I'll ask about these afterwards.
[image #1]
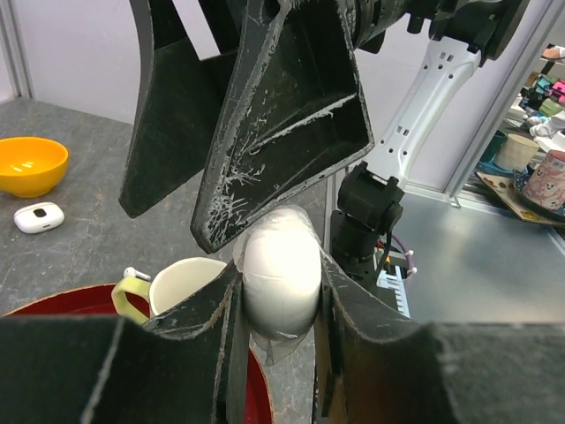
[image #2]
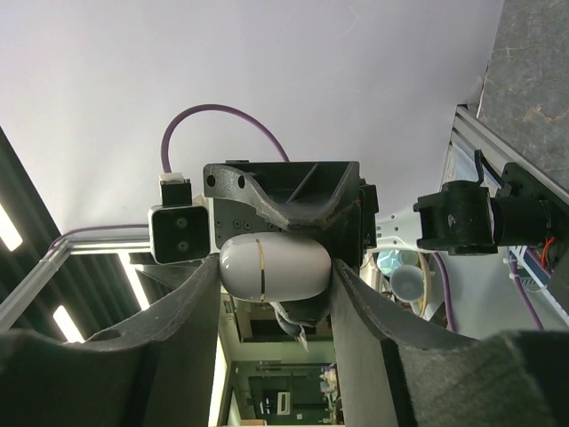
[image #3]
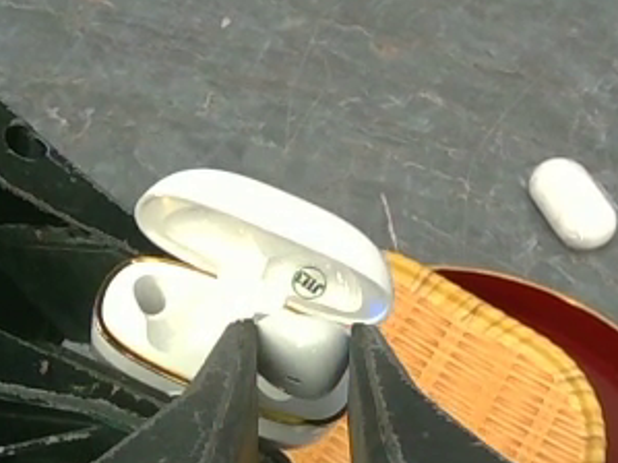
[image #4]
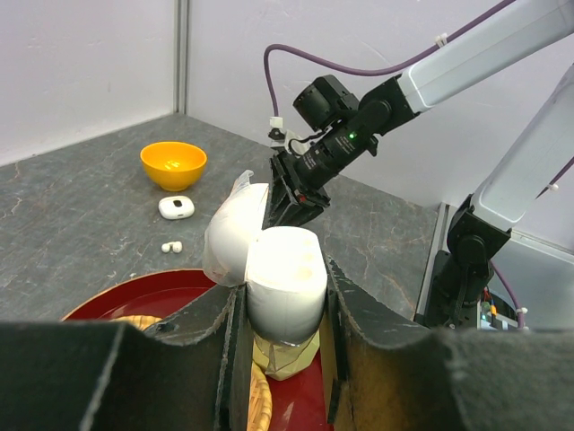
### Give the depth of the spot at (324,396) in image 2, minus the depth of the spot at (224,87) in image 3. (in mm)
4189 mm

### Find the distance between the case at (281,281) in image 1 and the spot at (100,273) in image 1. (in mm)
414 mm

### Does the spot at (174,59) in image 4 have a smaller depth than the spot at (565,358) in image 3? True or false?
false

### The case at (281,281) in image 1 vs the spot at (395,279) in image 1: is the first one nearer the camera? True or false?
true

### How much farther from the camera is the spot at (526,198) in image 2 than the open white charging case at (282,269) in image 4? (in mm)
322 mm

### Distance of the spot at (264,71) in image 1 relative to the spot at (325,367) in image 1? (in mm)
92 mm

